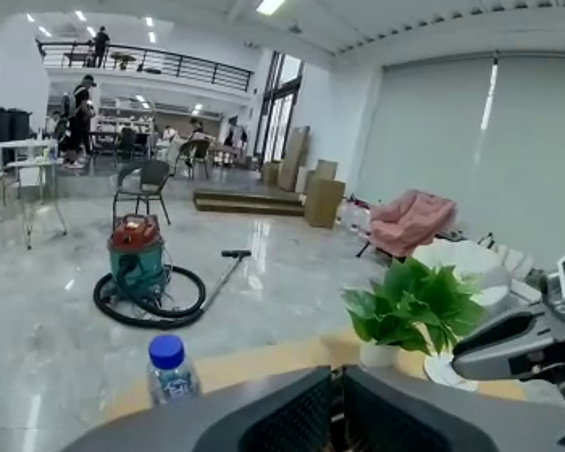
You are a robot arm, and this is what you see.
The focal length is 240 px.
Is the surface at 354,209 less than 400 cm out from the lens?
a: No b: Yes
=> b: Yes
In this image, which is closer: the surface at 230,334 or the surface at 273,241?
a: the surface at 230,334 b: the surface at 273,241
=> a: the surface at 230,334
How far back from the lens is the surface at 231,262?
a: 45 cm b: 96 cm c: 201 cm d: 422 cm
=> c: 201 cm
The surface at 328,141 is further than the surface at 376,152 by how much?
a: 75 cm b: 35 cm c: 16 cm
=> a: 75 cm
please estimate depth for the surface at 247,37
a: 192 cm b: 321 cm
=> b: 321 cm
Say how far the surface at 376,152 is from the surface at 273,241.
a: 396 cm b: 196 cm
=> b: 196 cm
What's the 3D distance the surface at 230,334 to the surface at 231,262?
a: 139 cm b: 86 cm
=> b: 86 cm
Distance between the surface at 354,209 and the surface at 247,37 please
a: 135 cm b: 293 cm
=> b: 293 cm
